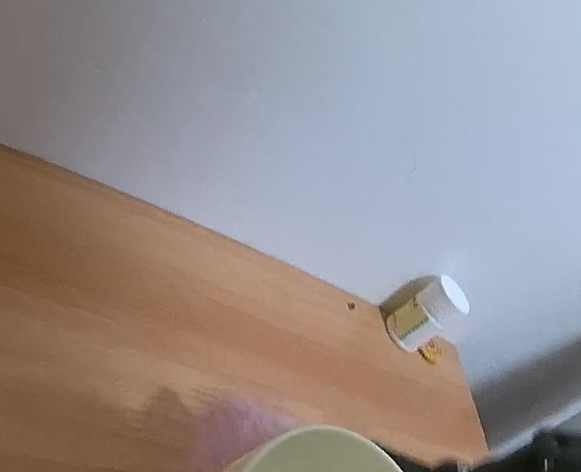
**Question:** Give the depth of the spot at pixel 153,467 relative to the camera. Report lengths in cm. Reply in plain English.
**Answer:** The camera is separated from the spot at pixel 153,467 by 26.5 centimetres.

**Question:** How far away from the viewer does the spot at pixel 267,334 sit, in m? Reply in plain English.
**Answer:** The z-distance from the camera to the spot at pixel 267,334 is 0.400 metres.

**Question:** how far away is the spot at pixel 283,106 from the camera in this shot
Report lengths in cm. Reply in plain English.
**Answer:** The spot at pixel 283,106 is at a depth of 37.6 centimetres.

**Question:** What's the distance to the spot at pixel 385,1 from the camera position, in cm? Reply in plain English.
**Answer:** The spot at pixel 385,1 appears at a camera distance of 33.5 centimetres.

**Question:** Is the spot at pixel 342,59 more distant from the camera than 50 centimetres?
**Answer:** Nope

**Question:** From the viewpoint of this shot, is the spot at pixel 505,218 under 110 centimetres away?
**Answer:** Yep

